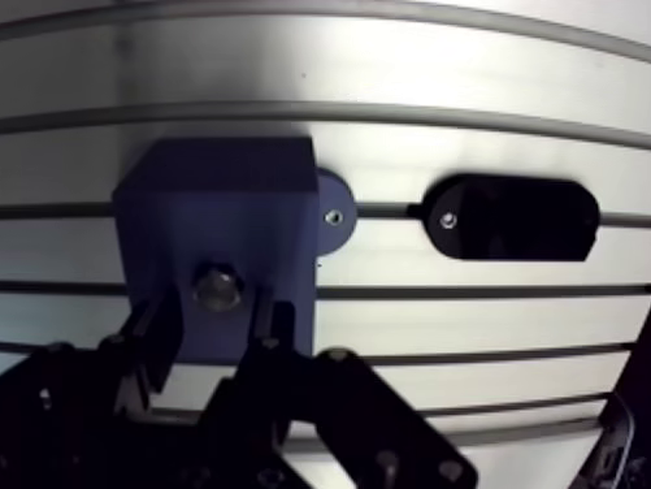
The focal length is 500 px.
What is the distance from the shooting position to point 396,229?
257mm

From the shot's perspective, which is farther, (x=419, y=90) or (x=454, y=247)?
(x=454, y=247)

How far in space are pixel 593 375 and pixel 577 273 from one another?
0.329 ft

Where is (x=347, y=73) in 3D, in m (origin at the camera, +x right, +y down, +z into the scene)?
(0.010, -0.078, 0.217)

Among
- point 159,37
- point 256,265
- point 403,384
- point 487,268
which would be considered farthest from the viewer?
point 403,384

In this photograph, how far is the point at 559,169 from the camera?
9.62 inches

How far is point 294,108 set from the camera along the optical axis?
23.0cm

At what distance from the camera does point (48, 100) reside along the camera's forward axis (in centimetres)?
21.1

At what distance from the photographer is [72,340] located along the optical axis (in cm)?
28.0

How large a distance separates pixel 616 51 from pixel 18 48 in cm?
30.7

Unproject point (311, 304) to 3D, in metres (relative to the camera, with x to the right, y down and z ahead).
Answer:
(-0.005, 0.023, 0.191)

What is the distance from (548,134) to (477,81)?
0.052 meters

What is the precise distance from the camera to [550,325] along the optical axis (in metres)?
0.295

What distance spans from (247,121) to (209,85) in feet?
0.082

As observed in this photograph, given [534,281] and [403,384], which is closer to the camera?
[534,281]

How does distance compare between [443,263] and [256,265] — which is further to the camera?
[443,263]

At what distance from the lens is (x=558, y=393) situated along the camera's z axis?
327mm

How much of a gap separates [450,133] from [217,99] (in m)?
0.111

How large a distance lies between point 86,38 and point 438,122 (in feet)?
0.573

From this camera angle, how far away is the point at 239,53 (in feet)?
0.690

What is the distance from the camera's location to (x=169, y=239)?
0.175 metres

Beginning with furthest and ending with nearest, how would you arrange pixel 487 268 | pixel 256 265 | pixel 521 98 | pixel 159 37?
pixel 487 268, pixel 521 98, pixel 159 37, pixel 256 265

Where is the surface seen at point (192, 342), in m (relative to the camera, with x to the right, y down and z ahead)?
(-0.053, 0.040, 0.194)
